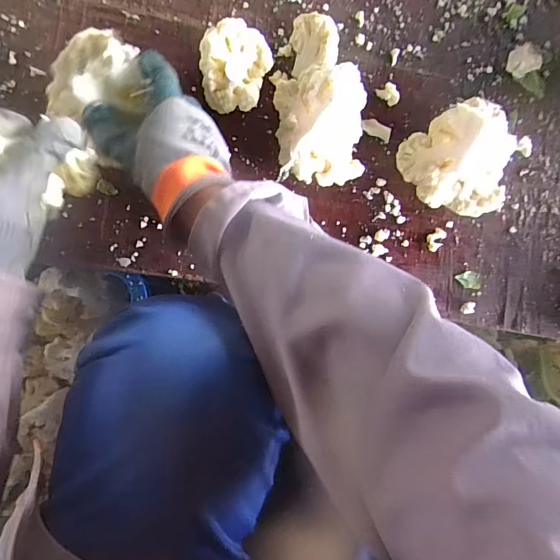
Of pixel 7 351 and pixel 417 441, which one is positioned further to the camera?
pixel 7 351

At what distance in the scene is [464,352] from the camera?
21.1 cm

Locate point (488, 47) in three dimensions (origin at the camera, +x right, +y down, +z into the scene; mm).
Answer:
(234, -260, 461)

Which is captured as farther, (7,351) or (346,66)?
(346,66)

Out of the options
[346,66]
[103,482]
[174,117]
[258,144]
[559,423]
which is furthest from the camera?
[258,144]

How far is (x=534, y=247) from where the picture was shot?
0.457 meters

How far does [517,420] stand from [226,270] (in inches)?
7.38

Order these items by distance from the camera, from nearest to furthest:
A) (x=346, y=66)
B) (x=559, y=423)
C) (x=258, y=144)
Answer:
1. (x=559, y=423)
2. (x=346, y=66)
3. (x=258, y=144)

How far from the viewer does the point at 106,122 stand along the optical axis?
1.123 ft

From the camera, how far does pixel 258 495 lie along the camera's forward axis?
0.293 meters

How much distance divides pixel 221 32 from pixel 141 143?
136 millimetres

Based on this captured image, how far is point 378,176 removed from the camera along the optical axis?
44.0 centimetres

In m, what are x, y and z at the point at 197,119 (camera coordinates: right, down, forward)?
(-0.069, -0.133, 0.342)

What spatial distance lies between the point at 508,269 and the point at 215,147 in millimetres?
337

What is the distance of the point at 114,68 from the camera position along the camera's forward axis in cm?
36.0

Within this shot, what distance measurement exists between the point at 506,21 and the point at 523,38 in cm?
2.7

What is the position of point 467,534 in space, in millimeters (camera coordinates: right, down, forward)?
(74, 100, 162)

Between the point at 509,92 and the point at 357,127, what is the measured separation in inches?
7.65

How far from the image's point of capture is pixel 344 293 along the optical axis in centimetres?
24.0

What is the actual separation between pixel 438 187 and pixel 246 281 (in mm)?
230

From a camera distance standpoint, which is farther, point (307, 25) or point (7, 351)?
point (307, 25)

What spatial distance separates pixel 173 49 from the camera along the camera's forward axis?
0.418 m

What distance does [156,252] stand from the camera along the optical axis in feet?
1.342
